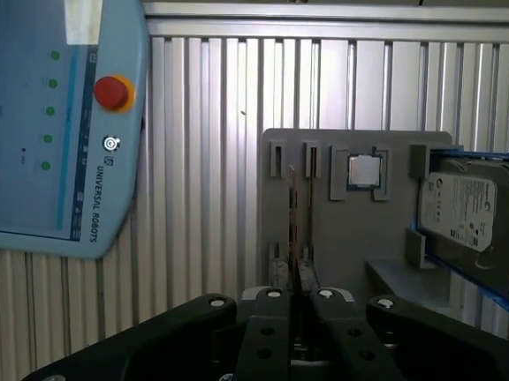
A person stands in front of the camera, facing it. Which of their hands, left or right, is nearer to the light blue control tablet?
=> right
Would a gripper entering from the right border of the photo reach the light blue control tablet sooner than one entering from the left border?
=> no
